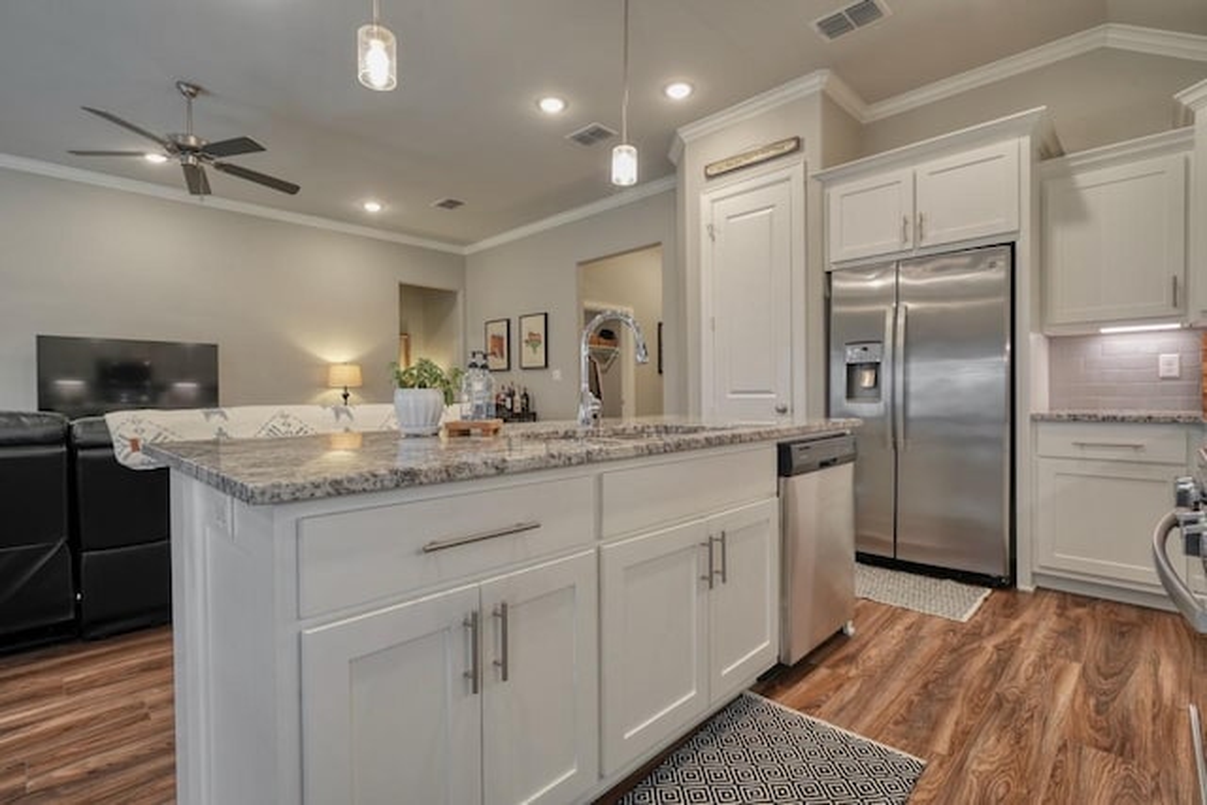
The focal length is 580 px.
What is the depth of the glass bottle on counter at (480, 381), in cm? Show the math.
Endpoints: (476, 350), (478, 420)
Actual size: about 21.2 cm
Apparent size = sqrt((478 - 476)^2 + (420 - 350)^2) = 70 px
Distance = focal length * actual size / apparent size = 580 * 21.2 / 70 = 175.7 cm
